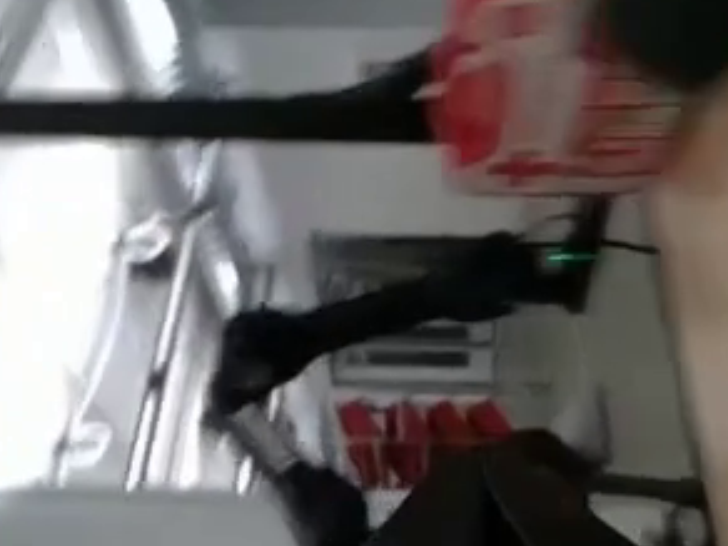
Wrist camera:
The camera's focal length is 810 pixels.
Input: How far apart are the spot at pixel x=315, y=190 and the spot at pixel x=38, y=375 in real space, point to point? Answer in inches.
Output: Around 72 inches
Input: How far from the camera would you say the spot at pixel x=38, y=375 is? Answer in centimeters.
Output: Around 351 centimeters
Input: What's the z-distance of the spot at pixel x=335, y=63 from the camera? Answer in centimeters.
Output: Around 452 centimeters
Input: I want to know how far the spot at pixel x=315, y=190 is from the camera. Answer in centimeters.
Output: Around 462 centimeters
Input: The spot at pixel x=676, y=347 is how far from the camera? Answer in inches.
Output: Around 23 inches
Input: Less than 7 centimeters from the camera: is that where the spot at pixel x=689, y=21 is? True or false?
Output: False
